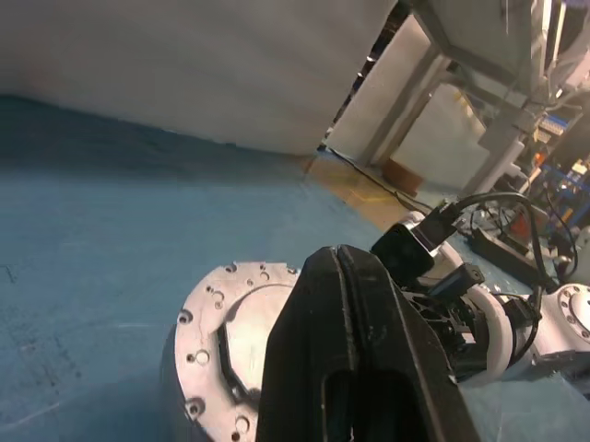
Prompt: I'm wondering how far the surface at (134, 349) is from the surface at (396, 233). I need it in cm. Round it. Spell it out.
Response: Nineteen centimetres.

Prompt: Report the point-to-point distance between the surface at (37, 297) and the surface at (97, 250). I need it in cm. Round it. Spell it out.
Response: Seven centimetres.

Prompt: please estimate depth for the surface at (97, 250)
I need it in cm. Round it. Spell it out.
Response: Twenty-nine centimetres.

